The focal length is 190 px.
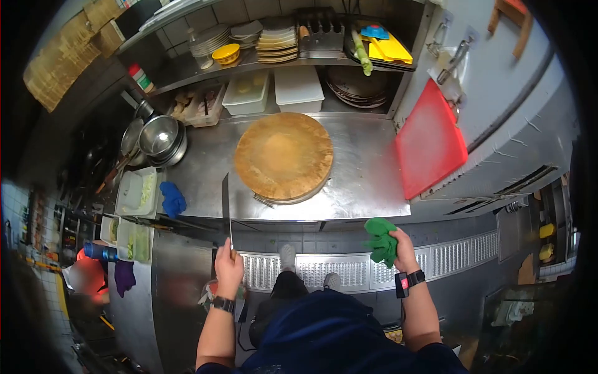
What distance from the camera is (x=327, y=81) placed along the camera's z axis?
750mm

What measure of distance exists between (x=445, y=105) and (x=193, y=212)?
101.4 cm

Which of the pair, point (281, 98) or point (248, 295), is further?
point (248, 295)

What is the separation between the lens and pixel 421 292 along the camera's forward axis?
0.344m

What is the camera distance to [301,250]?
139.7 centimetres

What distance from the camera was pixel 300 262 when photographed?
1356 mm

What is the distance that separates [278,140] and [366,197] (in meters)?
0.409

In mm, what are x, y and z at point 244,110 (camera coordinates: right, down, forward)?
(-234, -349, 851)

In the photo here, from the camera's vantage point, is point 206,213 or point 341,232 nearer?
point 206,213

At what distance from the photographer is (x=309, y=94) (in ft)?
2.449

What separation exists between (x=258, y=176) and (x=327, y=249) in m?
0.932

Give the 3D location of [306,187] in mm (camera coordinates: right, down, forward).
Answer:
(43, 14, 642)

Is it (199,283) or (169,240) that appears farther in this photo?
(199,283)

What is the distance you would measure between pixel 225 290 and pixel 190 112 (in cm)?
88.2

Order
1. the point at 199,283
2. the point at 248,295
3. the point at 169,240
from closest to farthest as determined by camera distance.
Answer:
the point at 169,240, the point at 199,283, the point at 248,295

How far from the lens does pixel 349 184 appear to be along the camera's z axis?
740 millimetres

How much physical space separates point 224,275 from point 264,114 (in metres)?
0.728

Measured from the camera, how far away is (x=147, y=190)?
819 millimetres

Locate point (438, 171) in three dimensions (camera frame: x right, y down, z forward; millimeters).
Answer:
(424, -36, 443)

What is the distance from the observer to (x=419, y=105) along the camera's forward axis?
52.2cm

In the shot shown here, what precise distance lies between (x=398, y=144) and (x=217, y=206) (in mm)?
832

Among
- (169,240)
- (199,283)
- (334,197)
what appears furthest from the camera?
(199,283)

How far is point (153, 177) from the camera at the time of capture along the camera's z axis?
2.641 feet
